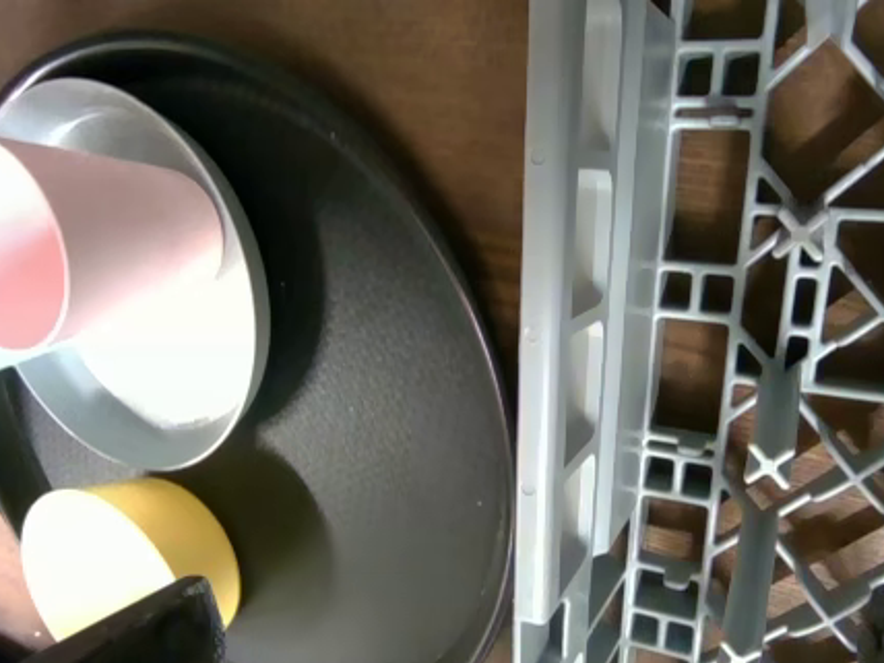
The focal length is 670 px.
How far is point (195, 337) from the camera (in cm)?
33.2
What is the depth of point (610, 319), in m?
0.191
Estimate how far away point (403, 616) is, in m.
0.332
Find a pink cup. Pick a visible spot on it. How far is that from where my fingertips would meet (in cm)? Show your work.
Where the fingertips would meet: at (535, 616), depth: about 9.5 cm
Pink cup: at (62, 230), depth: about 22.7 cm
Forward = object depth - fingertip depth = 22.7 - 9.5 = 13.2 cm
Right of the fingertips: about -16.2 cm
Down from the fingertips: about -8.3 cm
Total distance = sqrt(forward^2 + right^2 + down^2) = sqrt(13.2^2 + (-16.2)^2 + (-8.3)^2) = 22.5 cm
